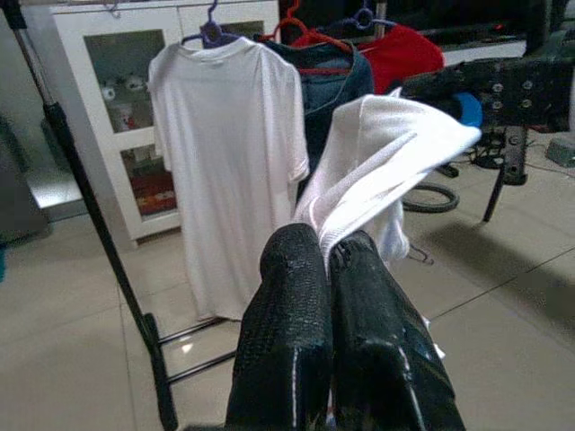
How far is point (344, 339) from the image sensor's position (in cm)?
6.2

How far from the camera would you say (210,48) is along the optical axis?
706 millimetres

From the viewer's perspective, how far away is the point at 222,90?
731mm

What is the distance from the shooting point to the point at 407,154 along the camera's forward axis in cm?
10.9

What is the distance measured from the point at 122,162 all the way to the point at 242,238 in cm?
63.0

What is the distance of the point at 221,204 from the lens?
0.90 metres

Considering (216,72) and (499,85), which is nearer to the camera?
(499,85)

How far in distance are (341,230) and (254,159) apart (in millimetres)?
711

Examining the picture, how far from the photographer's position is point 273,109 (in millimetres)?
705

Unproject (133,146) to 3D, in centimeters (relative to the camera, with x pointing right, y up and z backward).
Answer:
(-54.9, 24.4, -126.4)

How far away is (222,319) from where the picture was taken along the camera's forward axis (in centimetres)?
111.8

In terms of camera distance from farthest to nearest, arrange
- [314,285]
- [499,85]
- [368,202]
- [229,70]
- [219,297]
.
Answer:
[219,297], [229,70], [499,85], [368,202], [314,285]

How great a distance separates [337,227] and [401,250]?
0.161 ft

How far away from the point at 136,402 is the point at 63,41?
103.4 cm

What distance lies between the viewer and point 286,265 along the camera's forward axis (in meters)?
0.07

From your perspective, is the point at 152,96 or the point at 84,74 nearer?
the point at 152,96

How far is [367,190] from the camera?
0.10 m

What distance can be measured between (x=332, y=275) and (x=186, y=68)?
76.1cm

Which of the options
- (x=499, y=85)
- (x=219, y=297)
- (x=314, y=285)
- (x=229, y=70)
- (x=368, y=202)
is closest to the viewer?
(x=314, y=285)

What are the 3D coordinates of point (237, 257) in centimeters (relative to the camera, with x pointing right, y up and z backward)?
(-14.1, -10.9, -96.9)

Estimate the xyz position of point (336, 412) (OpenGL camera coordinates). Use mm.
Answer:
(8, -36, -67)

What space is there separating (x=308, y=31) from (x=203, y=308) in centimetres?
79.7

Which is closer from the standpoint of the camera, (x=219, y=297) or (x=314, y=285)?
(x=314, y=285)
